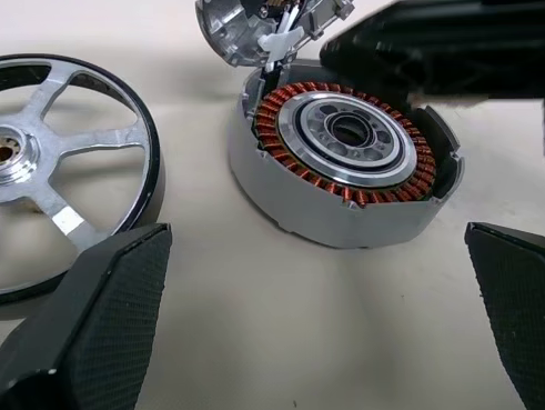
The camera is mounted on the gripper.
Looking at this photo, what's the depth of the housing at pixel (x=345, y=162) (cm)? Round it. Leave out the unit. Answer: 16
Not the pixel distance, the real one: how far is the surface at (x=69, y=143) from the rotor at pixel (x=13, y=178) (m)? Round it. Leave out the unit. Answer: 0.02
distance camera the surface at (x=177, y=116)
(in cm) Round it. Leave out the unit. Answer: 19
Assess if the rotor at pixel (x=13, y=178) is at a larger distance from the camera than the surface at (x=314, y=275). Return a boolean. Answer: false
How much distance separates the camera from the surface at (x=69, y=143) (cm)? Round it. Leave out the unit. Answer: 13
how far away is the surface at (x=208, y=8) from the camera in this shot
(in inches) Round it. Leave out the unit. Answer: 6
